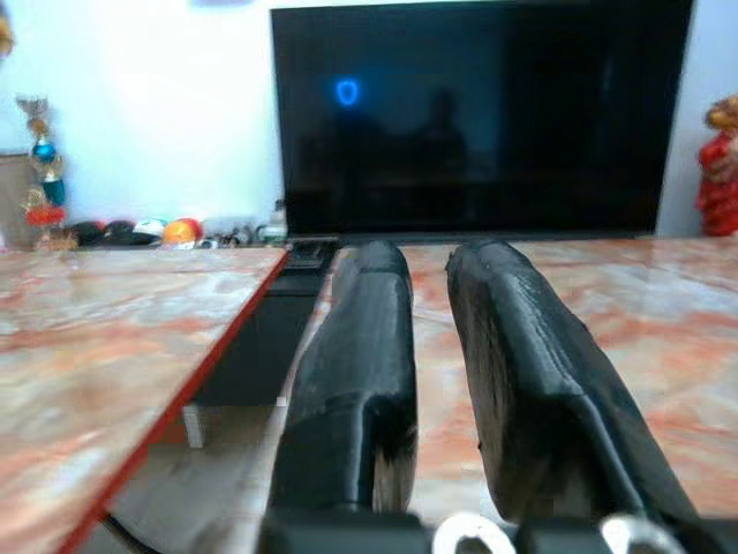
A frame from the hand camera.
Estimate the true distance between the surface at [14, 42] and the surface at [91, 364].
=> about 138.4 cm
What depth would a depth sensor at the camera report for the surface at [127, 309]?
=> about 64.7 cm
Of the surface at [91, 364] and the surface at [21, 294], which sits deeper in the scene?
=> the surface at [21, 294]
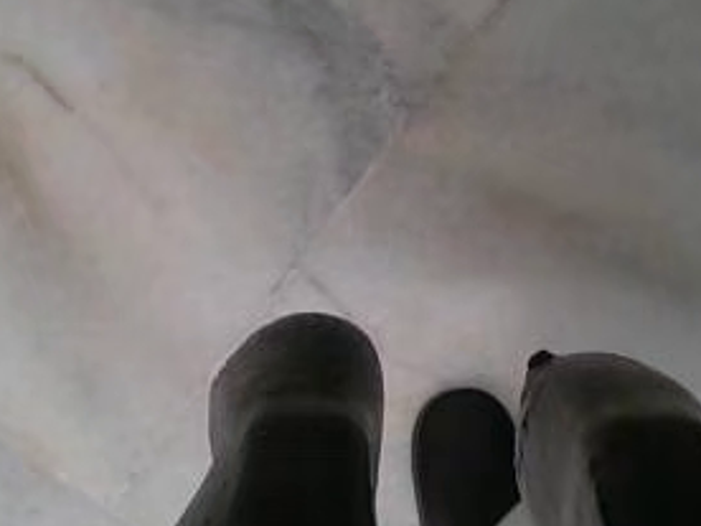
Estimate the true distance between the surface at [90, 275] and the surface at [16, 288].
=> about 4.7 cm
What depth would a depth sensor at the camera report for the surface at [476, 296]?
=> about 67.0 cm
